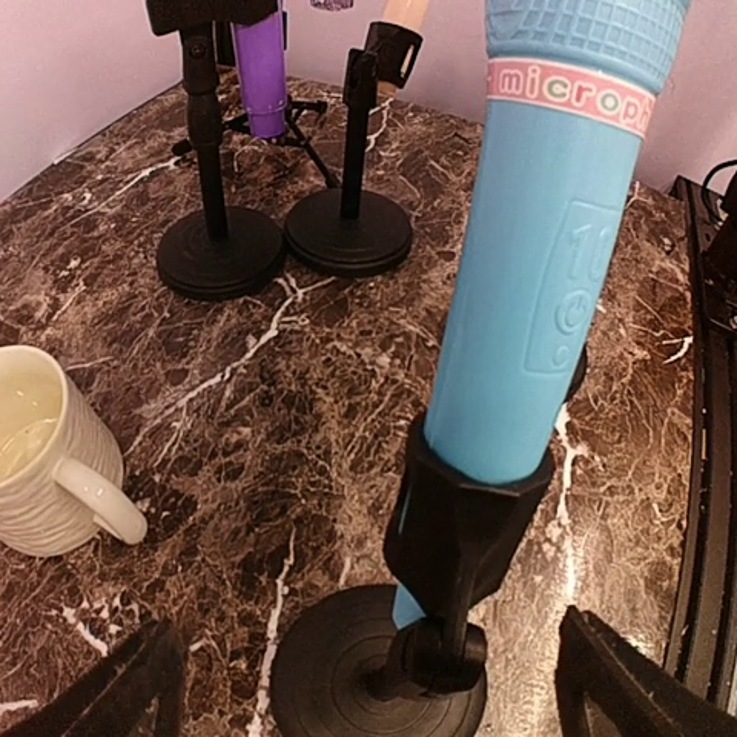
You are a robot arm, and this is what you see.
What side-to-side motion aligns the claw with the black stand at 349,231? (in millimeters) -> Maybe 12 mm to the left.
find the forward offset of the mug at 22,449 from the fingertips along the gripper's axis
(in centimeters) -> About 17.2 cm, forward only.
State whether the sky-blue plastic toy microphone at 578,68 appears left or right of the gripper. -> Right.
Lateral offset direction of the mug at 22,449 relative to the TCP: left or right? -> Hmm, left.
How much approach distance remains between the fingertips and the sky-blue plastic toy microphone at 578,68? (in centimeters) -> Around 3.3 cm to go.
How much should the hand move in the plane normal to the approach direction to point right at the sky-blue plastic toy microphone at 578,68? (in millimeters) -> The gripper should go 37 mm to the right and 105 mm up.
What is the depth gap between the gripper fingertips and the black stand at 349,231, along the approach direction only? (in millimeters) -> Still 374 mm.
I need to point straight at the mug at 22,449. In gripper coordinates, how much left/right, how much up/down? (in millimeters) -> The in-plane displacement from the gripper axis to the mug at 22,449 amounts to 213 mm to the left and 71 mm down.
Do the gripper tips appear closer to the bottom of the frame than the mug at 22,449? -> Yes.
